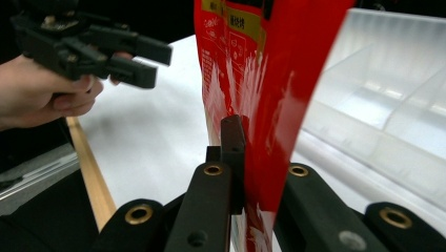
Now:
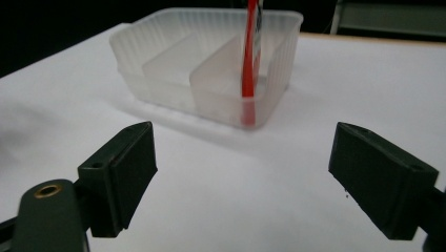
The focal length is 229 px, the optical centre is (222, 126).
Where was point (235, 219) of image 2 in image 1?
out of view
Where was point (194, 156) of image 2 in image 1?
hidden
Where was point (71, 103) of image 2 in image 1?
[202, 98]
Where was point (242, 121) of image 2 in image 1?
out of view
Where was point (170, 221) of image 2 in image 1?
out of view
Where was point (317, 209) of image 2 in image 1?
out of view
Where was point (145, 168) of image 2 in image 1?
on the gripper
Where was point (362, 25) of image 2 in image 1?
out of view
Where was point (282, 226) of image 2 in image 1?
out of view
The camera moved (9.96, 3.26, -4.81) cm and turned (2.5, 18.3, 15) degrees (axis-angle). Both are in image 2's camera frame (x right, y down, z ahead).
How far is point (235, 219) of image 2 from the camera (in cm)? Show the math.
Match in image 1: out of view, so can't triangulate
Estimated depth ≈ 19.1 cm
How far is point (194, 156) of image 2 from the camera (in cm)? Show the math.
Match in image 1: hidden, so can't triangulate
Estimated depth ≈ 24.9 cm
